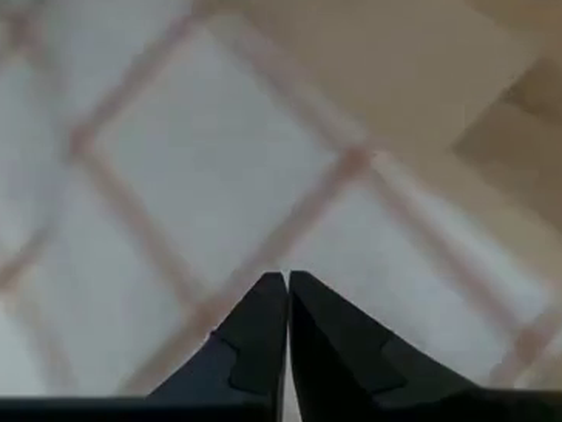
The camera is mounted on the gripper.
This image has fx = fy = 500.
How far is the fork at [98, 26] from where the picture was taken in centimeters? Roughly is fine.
No fork visible

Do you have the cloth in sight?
Yes

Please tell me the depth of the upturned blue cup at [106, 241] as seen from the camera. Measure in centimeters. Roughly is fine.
Upturned blue cup not visible

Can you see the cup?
No

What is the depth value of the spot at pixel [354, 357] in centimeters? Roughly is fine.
7

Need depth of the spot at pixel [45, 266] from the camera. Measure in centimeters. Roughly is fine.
17

